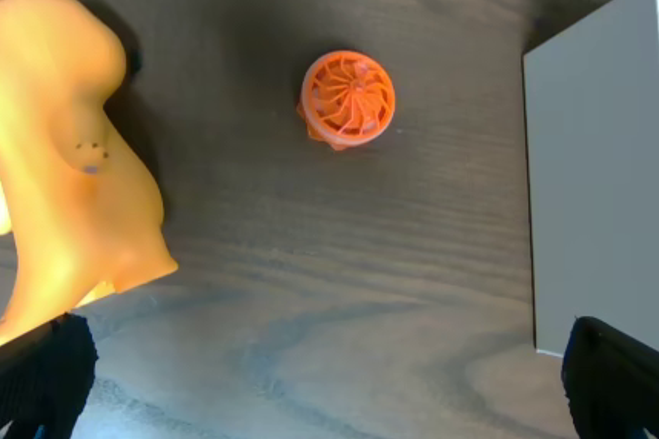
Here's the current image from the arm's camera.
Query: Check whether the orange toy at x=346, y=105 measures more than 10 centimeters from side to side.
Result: No.
